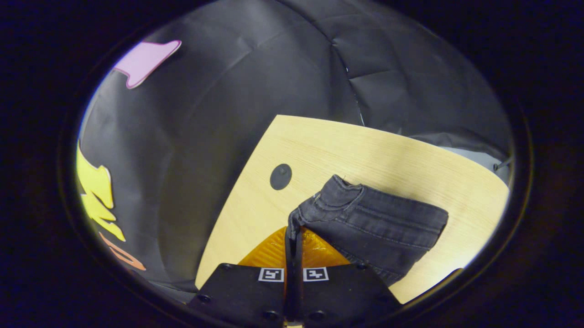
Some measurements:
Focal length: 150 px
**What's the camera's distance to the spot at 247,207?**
29.4 cm

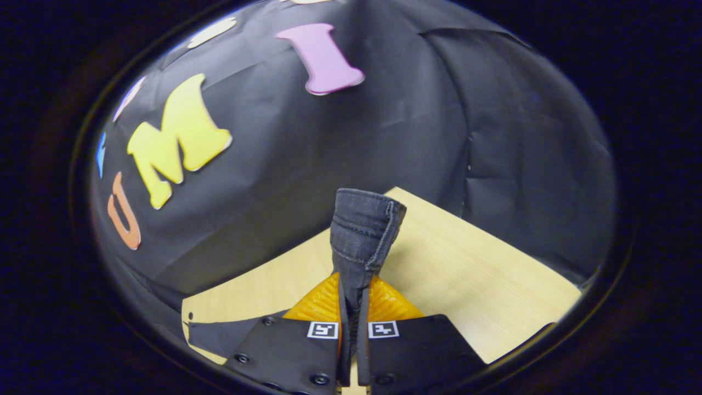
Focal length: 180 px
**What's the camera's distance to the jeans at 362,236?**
10.6 cm

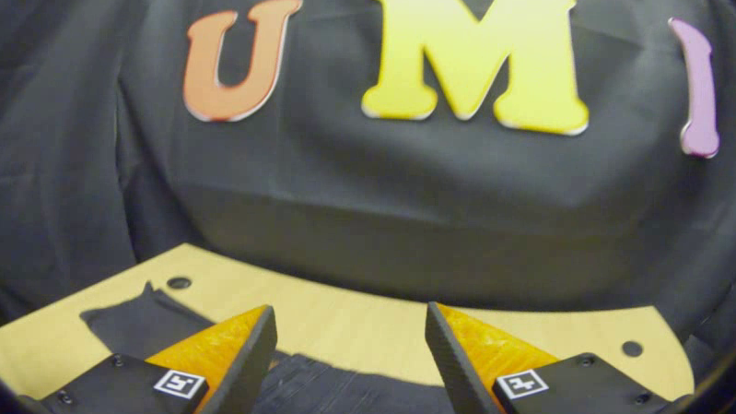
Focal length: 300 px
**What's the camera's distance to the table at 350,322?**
48.3 cm

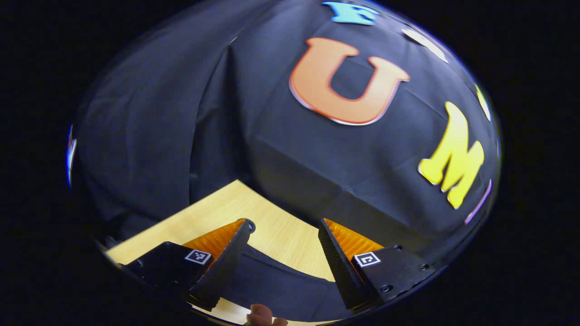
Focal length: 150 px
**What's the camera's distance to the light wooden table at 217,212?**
35.0 cm

